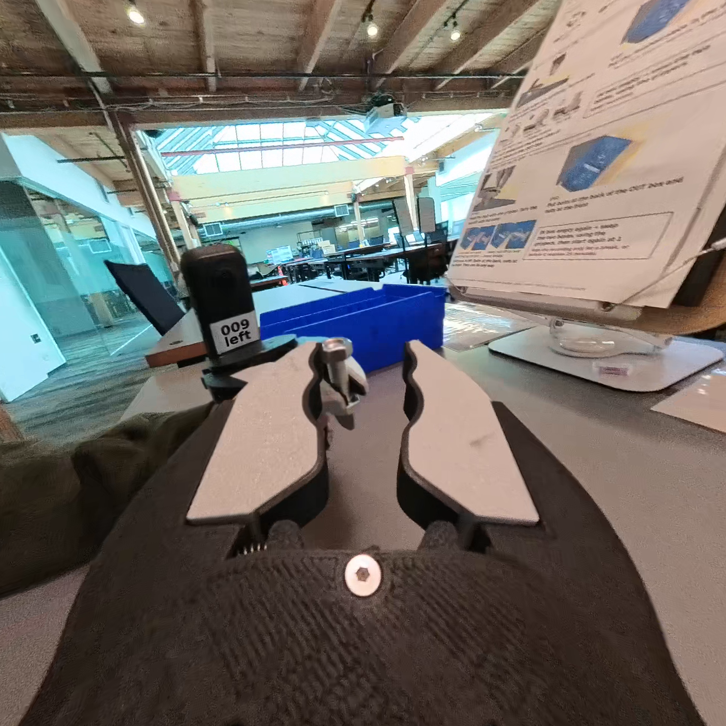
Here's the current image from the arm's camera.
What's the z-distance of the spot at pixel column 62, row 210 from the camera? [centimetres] 463.7 centimetres.
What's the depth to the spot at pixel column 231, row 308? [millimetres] 246 millimetres.
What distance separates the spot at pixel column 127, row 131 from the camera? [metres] 3.976 metres.
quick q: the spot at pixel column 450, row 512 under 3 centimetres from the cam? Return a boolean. False
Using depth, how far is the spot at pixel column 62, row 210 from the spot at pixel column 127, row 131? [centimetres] 179.5 centimetres.
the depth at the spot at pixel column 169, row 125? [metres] 4.134 metres.
